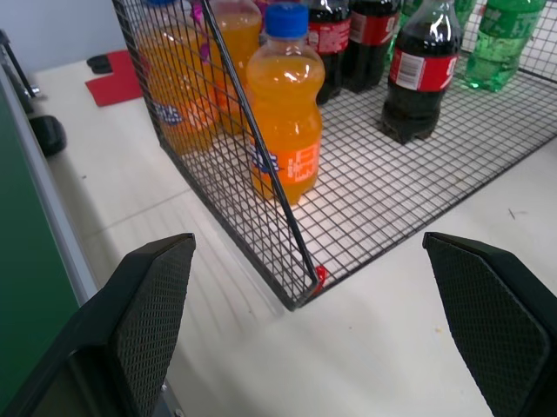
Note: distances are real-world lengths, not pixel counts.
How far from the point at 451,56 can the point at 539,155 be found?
149 mm

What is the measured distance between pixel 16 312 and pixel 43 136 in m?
0.280

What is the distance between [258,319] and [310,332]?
3.6 cm

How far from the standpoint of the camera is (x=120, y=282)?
70mm

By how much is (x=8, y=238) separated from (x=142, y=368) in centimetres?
18.5

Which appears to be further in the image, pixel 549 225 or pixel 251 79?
pixel 549 225

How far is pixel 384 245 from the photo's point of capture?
0.276 meters

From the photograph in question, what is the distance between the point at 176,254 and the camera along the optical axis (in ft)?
0.296

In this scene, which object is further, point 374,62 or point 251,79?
point 374,62

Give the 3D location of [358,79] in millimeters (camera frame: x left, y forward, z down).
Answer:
(-101, 429, -166)

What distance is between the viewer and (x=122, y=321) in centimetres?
6.1

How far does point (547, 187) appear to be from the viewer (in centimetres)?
31.8

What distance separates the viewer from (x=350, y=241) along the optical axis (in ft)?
0.916

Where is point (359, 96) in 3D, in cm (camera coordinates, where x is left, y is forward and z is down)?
(-10.5, 43.8, -14.7)

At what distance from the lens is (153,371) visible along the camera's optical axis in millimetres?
72

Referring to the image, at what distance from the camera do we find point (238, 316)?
9.34 inches

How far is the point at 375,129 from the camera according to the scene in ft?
1.273

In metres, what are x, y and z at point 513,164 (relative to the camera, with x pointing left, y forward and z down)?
(-0.238, 0.341, -0.047)

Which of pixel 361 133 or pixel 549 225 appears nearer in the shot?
pixel 549 225

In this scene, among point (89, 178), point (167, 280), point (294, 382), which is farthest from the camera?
point (89, 178)

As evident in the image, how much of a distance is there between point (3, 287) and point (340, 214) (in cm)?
23.6

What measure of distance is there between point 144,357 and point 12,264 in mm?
166

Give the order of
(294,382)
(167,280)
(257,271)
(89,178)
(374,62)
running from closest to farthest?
(167,280) → (294,382) → (257,271) → (89,178) → (374,62)
